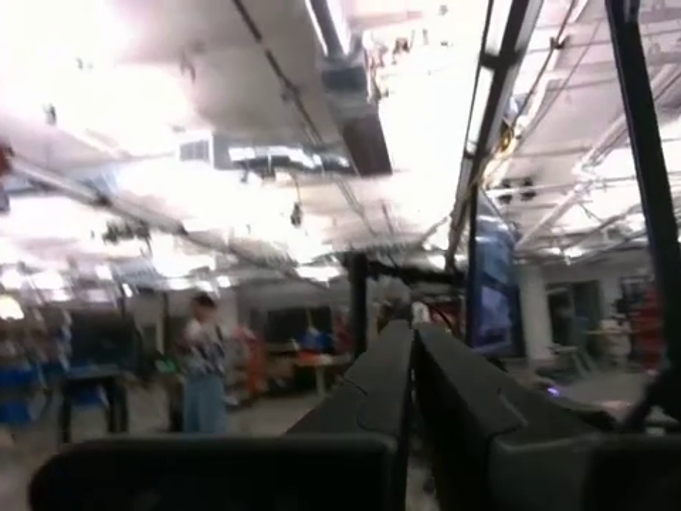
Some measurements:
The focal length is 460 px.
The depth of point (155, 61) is 9.1 ft.
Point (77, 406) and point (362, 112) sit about 11.8 ft from each other.
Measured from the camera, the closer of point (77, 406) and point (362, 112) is point (362, 112).
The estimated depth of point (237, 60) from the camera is 9.1 ft.
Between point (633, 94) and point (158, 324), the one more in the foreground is point (633, 94).
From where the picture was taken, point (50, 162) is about 12.5 ft away.
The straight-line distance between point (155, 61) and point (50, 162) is 5.4 ft.
